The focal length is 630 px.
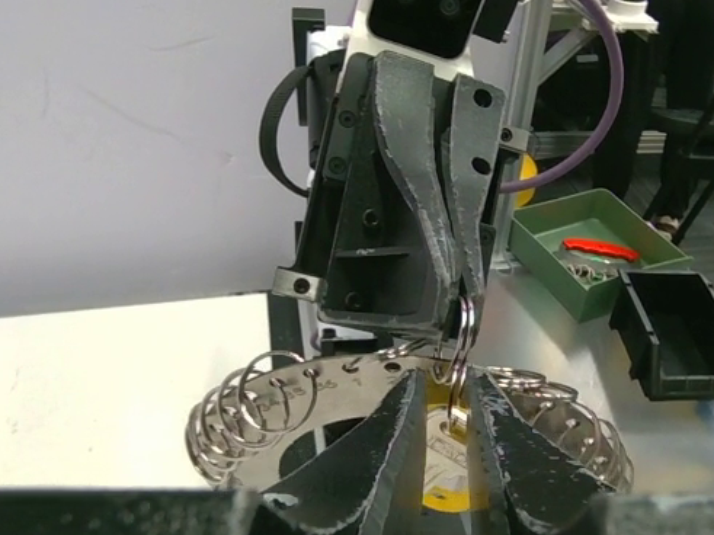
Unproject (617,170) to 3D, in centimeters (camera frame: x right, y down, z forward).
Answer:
(93.7, -35.2, 218.6)

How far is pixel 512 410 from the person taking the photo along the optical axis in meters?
0.109

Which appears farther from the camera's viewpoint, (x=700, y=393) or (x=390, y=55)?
(x=700, y=393)

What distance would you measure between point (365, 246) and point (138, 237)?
669 millimetres

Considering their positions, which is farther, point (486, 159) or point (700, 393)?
point (700, 393)

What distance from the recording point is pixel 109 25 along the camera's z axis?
0.690 metres

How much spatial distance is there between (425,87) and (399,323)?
9.3cm

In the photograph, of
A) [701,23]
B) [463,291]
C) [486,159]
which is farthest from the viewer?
[701,23]

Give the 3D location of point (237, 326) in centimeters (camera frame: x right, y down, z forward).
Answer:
(-14.3, 7.3, 80.3)

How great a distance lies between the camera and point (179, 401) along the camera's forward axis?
71.0 cm

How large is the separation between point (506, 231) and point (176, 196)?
443 millimetres

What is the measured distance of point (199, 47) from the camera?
715 millimetres

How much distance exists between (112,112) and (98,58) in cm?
5.8

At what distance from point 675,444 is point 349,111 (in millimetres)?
601

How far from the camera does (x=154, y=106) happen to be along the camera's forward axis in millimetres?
746

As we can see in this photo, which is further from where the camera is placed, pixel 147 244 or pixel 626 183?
pixel 626 183

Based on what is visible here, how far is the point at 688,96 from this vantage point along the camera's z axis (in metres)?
1.938

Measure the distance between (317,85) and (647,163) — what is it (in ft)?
8.758

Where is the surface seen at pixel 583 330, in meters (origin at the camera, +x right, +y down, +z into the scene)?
(0.297, 0.082, 0.793)

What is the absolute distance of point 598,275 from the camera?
0.869m

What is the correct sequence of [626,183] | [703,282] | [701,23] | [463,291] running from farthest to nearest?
[626,183] → [701,23] → [703,282] → [463,291]

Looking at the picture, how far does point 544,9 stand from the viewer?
709 mm

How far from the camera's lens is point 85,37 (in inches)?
27.32
